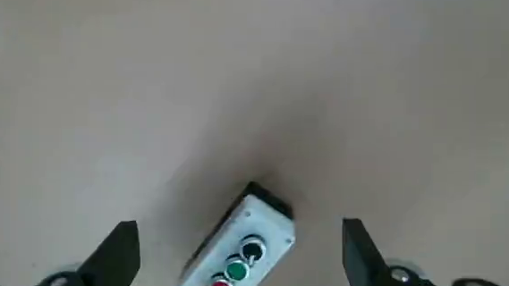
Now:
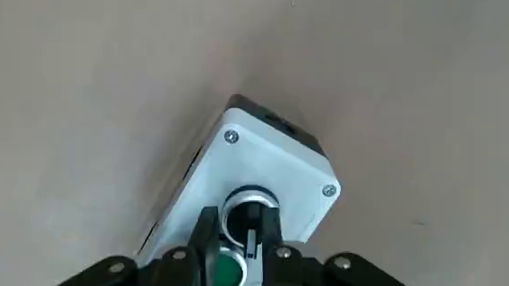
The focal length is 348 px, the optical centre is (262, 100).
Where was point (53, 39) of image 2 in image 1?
[164, 146]
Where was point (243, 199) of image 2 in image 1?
[250, 241]
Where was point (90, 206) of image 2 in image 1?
[171, 228]
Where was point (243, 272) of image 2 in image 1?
[247, 272]
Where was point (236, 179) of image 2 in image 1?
[247, 231]
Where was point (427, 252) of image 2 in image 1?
hidden
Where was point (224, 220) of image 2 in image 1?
[241, 249]
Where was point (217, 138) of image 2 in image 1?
[241, 213]
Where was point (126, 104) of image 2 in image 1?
[196, 180]
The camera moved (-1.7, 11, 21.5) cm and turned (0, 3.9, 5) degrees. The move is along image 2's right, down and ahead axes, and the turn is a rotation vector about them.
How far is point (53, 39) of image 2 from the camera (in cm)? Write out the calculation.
In image 1: (164, 146)
Lens distortion: small
Corrected for the turn = (164, 146) rotated by (0, -3.9, -5) degrees = (142, 157)
Parallax in y = 157 - 39 = 118 px
Pixels from centre = 157 - 100 = 57 px
Depth = (focal length * move down - pixels from centre * move ahead) / parallax = (348 * 11 - 57 * 21.5) / 118 = (3828 - 1225.5) / 118 = 2602.5 / 118 = 22.1 cm
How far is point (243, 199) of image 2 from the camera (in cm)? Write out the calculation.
In image 1: (250, 241)
Lens distortion: small
Corrected for the turn = (250, 241) rotated by (0, -3.9, -5) degrees = (239, 243)
Parallax in y = 243 - 199 = 44 px
Pixels from centre = 243 - 100 = 143 px
Depth = (focal length * move down - pixels from centre * move ahead) / parallax = (348 * 11 - 143 * 21.5) / 44 = (3828 - 3074.5) / 44 = 753.5 / 44 = 17.1 cm
